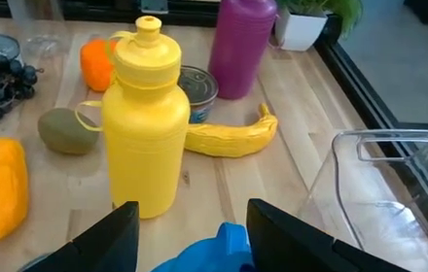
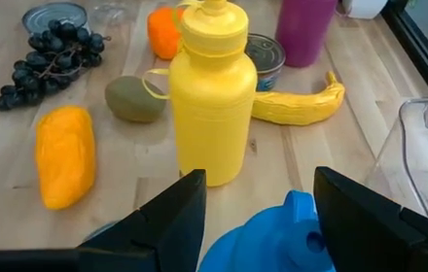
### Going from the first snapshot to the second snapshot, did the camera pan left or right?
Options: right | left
left

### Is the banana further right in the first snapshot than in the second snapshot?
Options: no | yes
no

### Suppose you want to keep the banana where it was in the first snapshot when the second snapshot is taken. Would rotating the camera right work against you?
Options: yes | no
no

